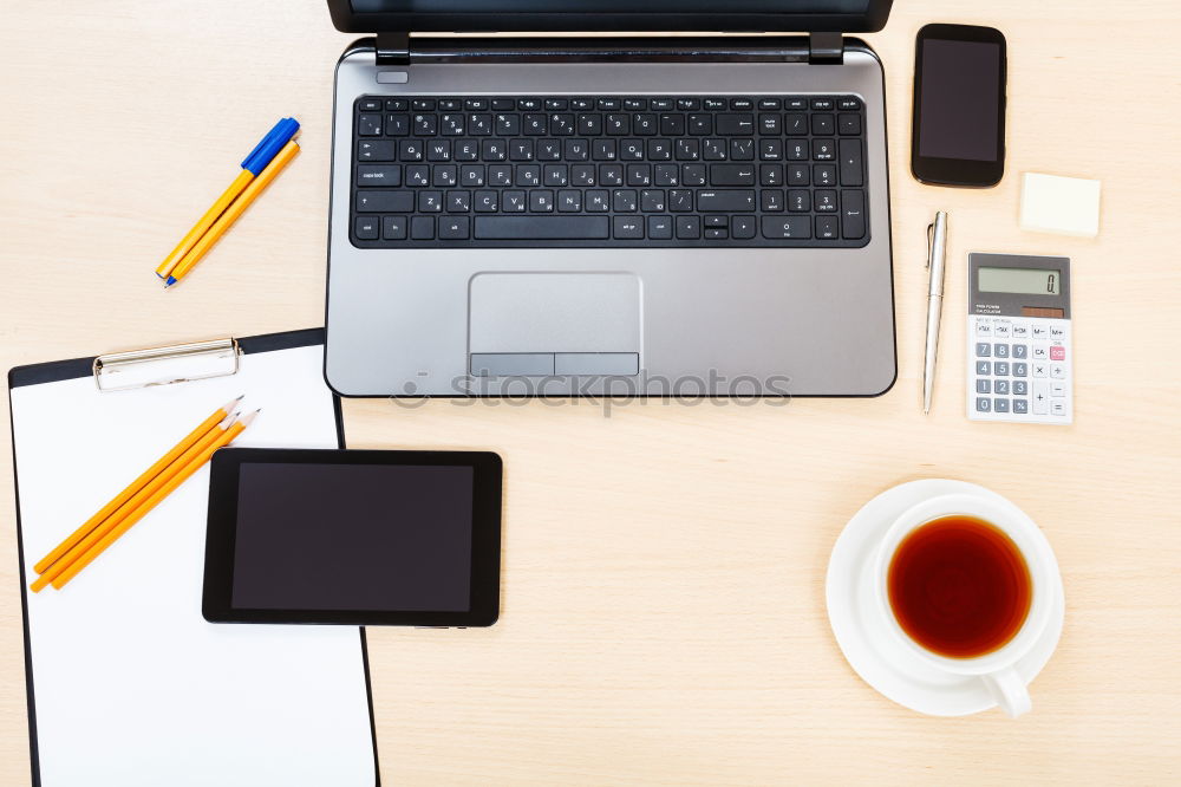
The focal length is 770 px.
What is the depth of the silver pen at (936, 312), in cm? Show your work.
Edge pixels: (938, 211), (930, 411)
True span across the line of sight ≈ 17.2 cm
Span in the image = √((938 − 930)² + (411 − 211)²) = 200 px
Depth = focal length × true span / span in the image = 770 × 17.2 / 200 = 66.2 cm
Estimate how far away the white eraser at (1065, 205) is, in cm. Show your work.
Edge pixels: (1019, 200), (1100, 210)
True span across the line of sight ≈ 7.1 cm
Span in the image = √((1100 − 1019)² + (210 − 200)²) = 82 px
Depth = focal length × true span / span in the image = 770 × 7.1 / 82 = 66.7 cm
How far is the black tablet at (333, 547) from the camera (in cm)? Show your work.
Edge pixels: (205, 534), (501, 540)
True span across the line of sight ≈ 23.8 cm
Span in the image = √((501 − 205)² + (540 − 534)²) = 296 px
Depth = focal length × true span / span in the image = 770 × 23.8 / 296 = 61.9 cm
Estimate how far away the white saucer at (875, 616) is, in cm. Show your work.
Edge pixels: (824, 597), (1066, 597)
True span across the line of sight ≈ 18.9 cm
Span in the image = 1066 − 824 = 242 px
Depth = focal length × true span / span in the image = 770 × 18.9 / 242 = 60.1 cm
